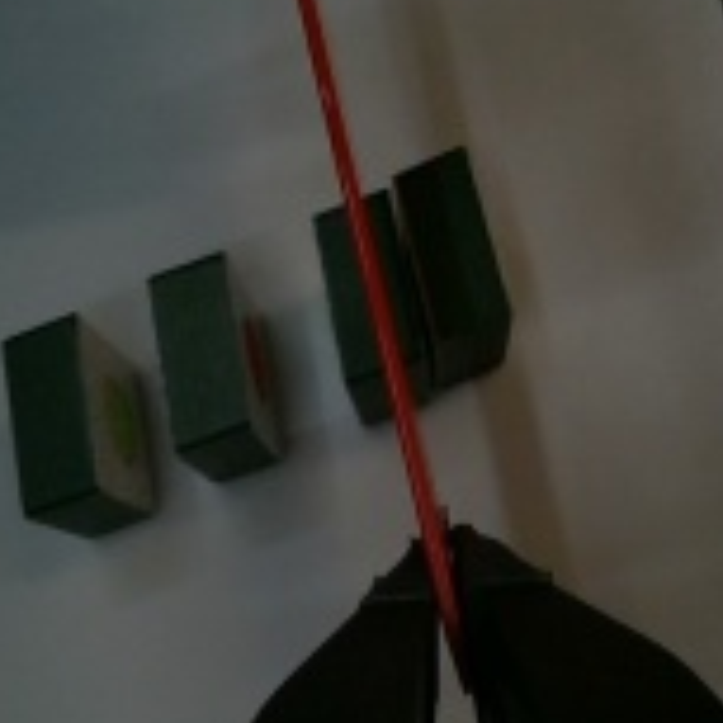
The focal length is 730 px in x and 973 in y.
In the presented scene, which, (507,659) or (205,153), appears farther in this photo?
(205,153)

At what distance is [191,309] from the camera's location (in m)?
0.172

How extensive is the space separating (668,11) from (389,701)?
193 millimetres

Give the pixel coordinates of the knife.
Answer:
[342, 181]

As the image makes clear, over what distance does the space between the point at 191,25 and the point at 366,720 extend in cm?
20.0

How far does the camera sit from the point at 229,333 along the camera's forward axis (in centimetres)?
17.0

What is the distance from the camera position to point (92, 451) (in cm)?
16.7

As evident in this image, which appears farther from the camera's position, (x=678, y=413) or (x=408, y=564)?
(x=678, y=413)

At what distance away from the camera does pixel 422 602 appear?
0.107 meters

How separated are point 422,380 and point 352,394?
0.81 inches

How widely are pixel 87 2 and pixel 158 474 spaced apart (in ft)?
0.396

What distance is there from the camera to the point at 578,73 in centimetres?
21.5

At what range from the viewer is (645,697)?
0.251 ft

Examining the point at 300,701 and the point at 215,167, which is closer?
the point at 300,701

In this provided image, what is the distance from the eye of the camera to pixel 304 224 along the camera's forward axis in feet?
0.710

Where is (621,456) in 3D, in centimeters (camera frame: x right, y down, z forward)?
(6.8, 1.9, 18.6)

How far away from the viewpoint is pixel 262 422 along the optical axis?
179 mm

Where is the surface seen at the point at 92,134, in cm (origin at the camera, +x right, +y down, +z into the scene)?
(-8.1, -5.1, 23.6)
